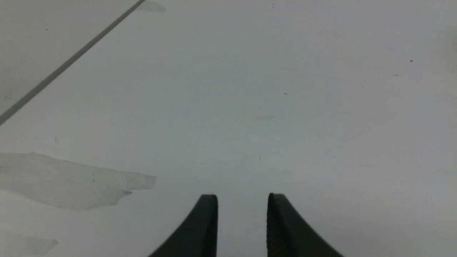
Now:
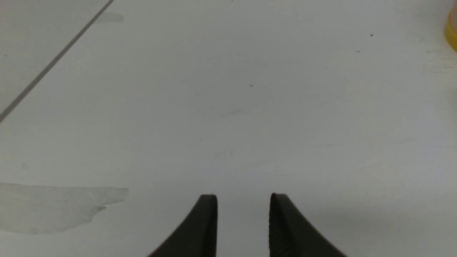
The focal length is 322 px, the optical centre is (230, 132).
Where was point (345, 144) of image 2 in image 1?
[373, 166]
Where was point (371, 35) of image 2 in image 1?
[409, 60]
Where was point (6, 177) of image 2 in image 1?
[38, 149]
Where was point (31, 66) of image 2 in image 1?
[71, 44]
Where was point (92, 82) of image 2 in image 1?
[129, 68]
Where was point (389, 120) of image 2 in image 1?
[420, 148]
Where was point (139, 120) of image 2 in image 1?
[171, 112]
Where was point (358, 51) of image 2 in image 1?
[395, 75]
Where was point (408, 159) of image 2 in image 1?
[436, 190]
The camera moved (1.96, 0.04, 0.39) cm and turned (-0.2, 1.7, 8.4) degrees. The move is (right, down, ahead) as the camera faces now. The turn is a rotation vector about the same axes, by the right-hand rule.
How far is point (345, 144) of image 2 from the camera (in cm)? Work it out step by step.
Match in image 1: (373, 166)
Lens distortion: small
Without the rotation = (373, 166) rotated by (0.2, -1.7, -8.4) degrees = (365, 144)
Shift in x = 365 - 345 = 20 px
Pixels from centre = 365 - 230 = 135 px
Depth = (focal length * move right - pixels from centre * move ahead) / shift = (322 * 1.96 - 135 * 0.39) / 20 = (631.12 - 52.65) / 20 = 578.47 / 20 = 28.9 cm
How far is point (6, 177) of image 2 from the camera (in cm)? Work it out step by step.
Match in image 1: (38, 149)
Lens distortion: small
Without the rotation = (38, 149) rotated by (0.2, -1.7, -8.4) degrees = (29, 177)
Shift in x = 29 - 6 = 23 px
Pixels from centre = 29 - 230 = -201 px
Depth = (focal length * move right - pixels from centre * move ahead) / shift = (322 * 1.96 - (-201) * 0.39) / 23 = (631.12 - (-78.39)) / 23 = 709.51 / 23 = 30.8 cm
